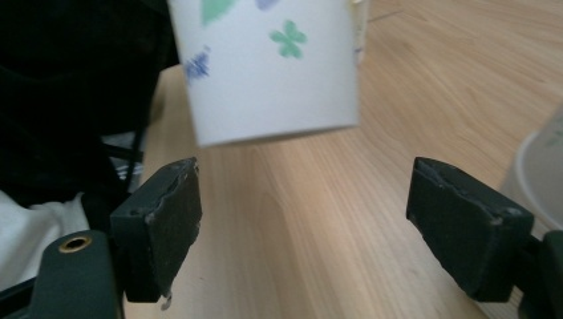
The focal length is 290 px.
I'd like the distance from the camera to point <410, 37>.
roughly 374 mm
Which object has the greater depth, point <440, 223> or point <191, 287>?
point <191, 287>
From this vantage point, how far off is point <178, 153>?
roughly 324 mm
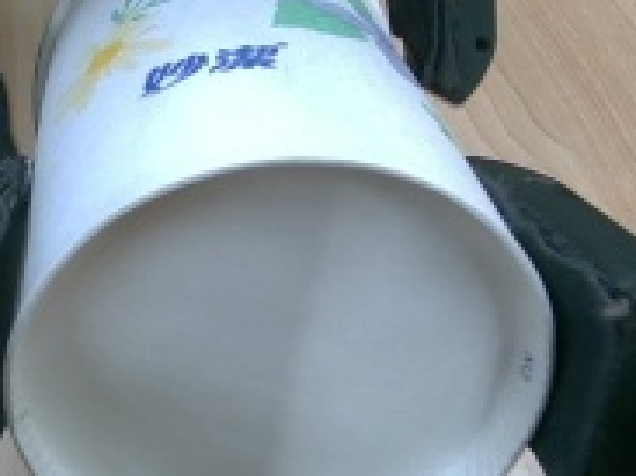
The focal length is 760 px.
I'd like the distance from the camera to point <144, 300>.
roughly 70 mm
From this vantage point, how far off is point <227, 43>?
roughly 78 mm
